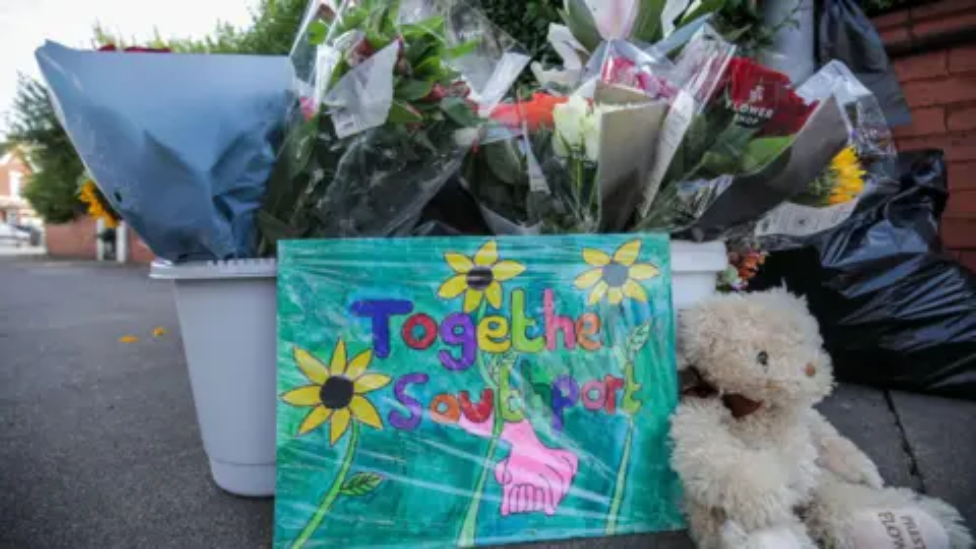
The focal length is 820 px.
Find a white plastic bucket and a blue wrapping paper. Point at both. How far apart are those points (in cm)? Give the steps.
White plastic bucket: at (253, 336), depth: about 87.5 cm
Blue wrapping paper: at (175, 139), depth: about 81.7 cm
Gap across the image: about 21.0 cm
Depth gap = 87.5 - 81.7 = 5.8 cm
Distance = sqrt(gap across the image^2 + depth gap^2) = sqrt(21.0^2 + 5.8^2) = 21.8 cm
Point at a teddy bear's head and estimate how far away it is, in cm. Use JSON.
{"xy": [757, 350], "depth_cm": 82.8}
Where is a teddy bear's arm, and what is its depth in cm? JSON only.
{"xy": [728, 468], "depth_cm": 77.3}
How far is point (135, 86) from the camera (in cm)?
81.8
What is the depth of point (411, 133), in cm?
84.5
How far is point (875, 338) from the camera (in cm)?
129.7
